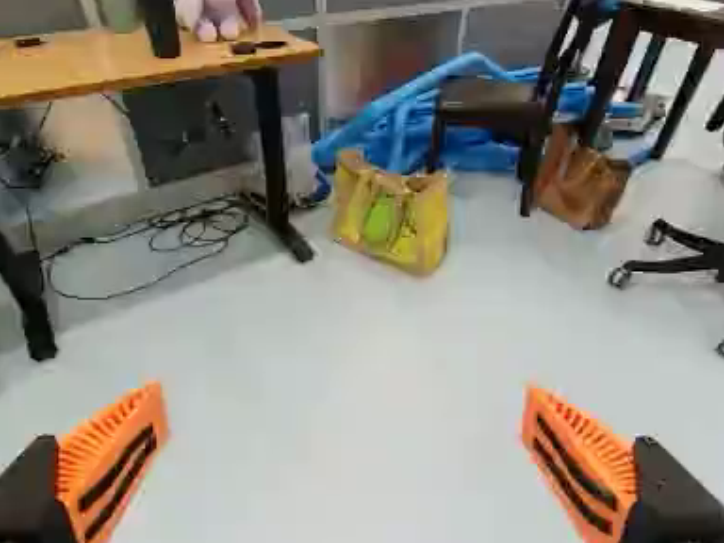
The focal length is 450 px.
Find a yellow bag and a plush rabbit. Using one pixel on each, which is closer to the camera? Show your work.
Yellow bag: at (391, 217), depth ≈ 162.5 cm
Plush rabbit: at (215, 4), depth ≈ 124.1 cm
Comparison: 124.1 < 162.5
Answer: plush rabbit
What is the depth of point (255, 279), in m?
1.605
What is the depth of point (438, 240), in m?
1.603
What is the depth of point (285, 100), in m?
1.965
